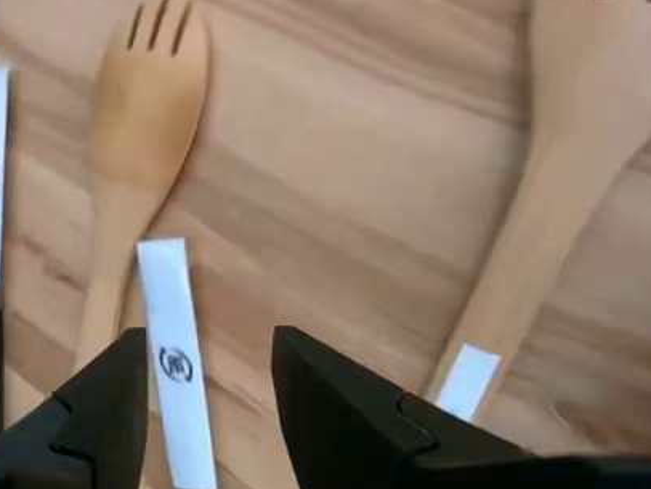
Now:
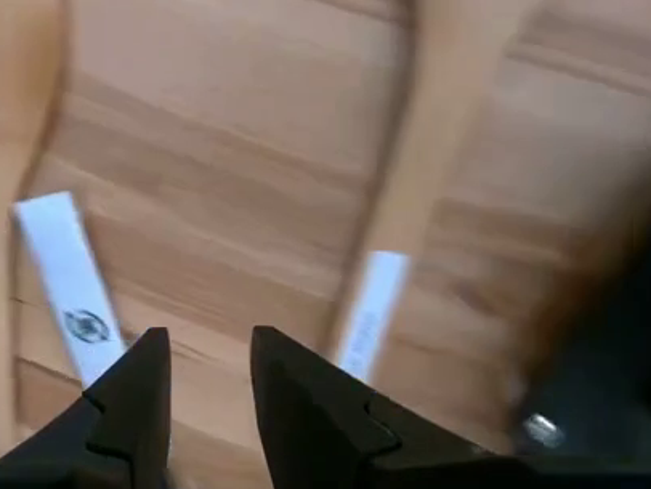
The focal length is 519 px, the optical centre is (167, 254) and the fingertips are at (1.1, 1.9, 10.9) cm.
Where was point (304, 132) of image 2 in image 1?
[408, 216]
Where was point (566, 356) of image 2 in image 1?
out of view
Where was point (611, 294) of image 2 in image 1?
out of view
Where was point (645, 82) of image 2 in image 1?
out of view
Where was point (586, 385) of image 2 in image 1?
out of view
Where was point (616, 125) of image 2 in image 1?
out of view
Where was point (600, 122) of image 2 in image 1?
out of view
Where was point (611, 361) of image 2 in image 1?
out of view
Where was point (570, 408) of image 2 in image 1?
out of view
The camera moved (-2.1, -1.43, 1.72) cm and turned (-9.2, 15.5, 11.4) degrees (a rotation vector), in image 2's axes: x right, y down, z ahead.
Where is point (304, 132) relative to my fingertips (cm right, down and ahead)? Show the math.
In image 1: (408, 216)
Lens distortion: small
With the camera's turn undone = (408, 216) rotated by (9.2, -15.5, -11.4) degrees = (239, 105)
Shift in x = 239 − 304 = -65 px
Pixels from centre = 239 − 167 = 72 px
Depth = (focal length × move right − pixels from centre × move ahead) ÷ shift = (519 × (-2.1) − 72 × 1.72) ÷ (-65) = (-1089.9 − 123.84) ÷ (-65) = -1213.74 ÷ (-65) = 18.7 cm
Right of the camera = (x − centre x) × depth ÷ focal length = (304 − 167) × 18.7 ÷ 519 = 4.9 cm
Down from the camera = (y − centre y) × depth ÷ focal length = (132 − 254) × 18.7 ÷ 519 = -4.4 cm
From the fingertips = (right, down, depth) − fingertips = (4.9, -4.4, 18.7) − (1.1, 1.9, 10.9) = (3.8, -6.3, 7.8) cm
Is that point where the fingertips would close? no
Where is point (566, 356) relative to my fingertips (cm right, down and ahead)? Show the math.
In image 1: out of view, so can't triangulate
Estimated depth ≈ 17.3 cm
Right of the camera ≈ 13.5 cm
Down from the camera ≈ 3.5 cm
From the fingertips = (right, down, depth) − fingertips = (13.5, 3.5, 17.3) − (1.1, 1.9, 10.9) = (12.4, 1.6, 6.4) cm
Is that point where the fingertips would close? no
